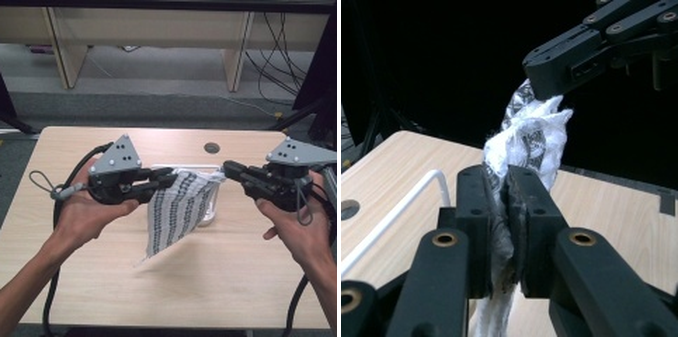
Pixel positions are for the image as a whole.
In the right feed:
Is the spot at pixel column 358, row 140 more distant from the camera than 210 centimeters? no
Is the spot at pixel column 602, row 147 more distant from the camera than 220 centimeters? no
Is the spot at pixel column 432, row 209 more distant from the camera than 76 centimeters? no
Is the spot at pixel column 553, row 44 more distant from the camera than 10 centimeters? yes
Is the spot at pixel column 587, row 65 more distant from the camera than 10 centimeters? yes
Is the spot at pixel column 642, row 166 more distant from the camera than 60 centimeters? yes
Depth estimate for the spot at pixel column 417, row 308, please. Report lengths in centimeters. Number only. 4.2
